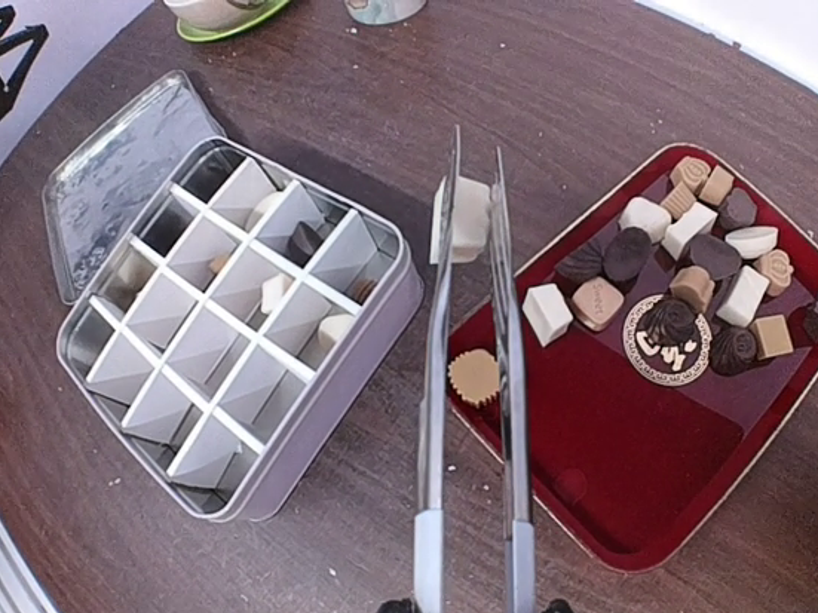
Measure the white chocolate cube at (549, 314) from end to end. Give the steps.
Physical size: about 3.0 cm
Endpoints: (534, 286), (560, 336)
Apparent size = sqrt((560 - 534)^2 + (336 - 286)^2) = 56 px
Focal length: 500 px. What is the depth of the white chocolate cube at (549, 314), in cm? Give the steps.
Depth = focal length * physical size / apparent size = 500 * 3.0 / 56 = 26.8 cm
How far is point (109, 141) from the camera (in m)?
0.38
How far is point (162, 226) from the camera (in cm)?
29.3
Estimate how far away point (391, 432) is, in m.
0.28
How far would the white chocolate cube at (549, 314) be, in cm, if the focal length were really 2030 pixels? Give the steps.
Depth = focal length * physical size / apparent size = 2030 * 3.0 / 56 = 108.8 cm
